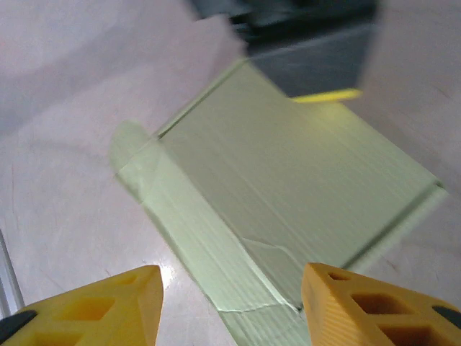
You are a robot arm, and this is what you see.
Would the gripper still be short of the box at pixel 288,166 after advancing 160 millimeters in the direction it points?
no

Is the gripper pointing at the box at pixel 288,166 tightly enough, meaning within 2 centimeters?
no

